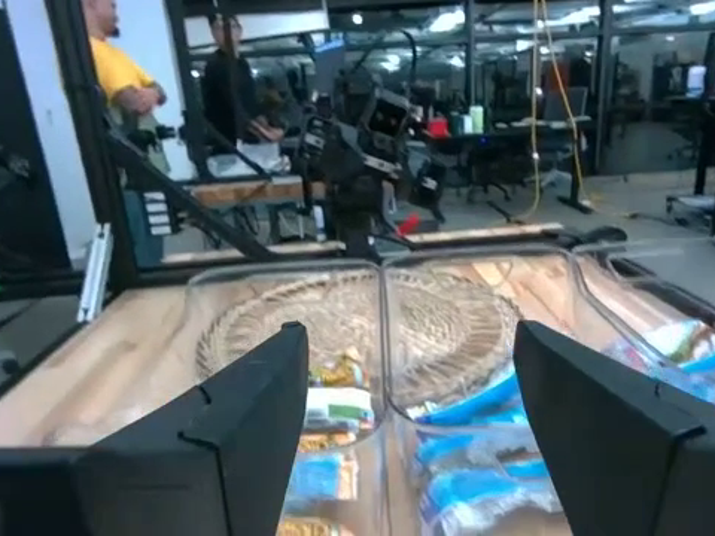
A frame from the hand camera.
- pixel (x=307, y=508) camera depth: 308 mm
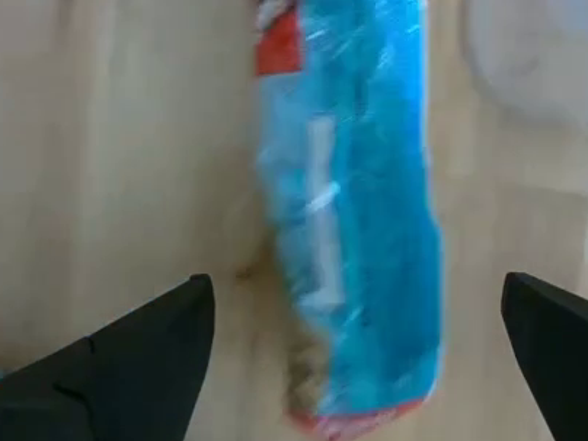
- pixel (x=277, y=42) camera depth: 103 mm
